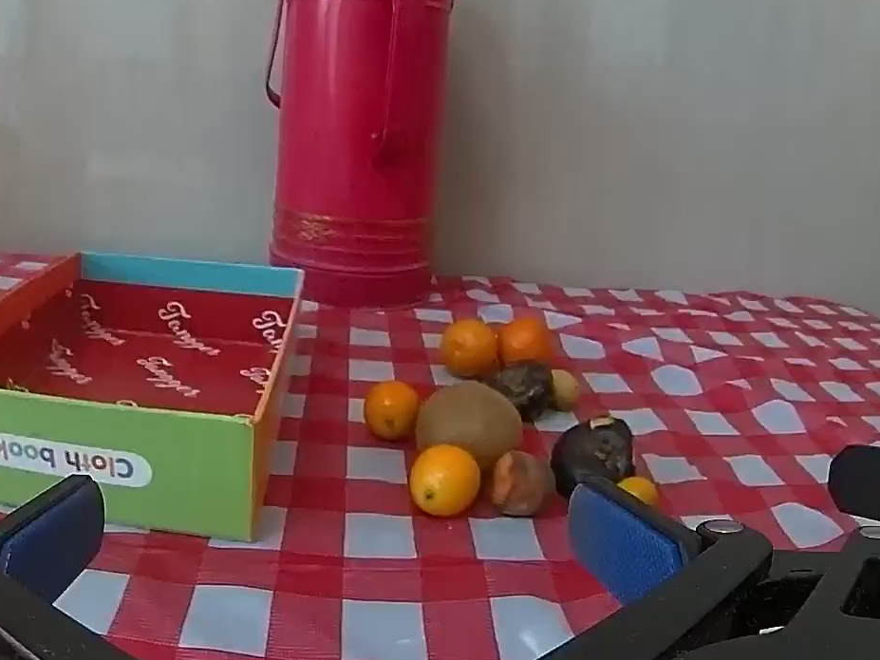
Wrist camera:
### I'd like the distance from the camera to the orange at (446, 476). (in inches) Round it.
About 11 in

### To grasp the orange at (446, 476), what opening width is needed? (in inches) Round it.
About 1 in

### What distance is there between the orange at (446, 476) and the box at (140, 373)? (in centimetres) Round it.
About 20 cm

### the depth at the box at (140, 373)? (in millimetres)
About 399 mm

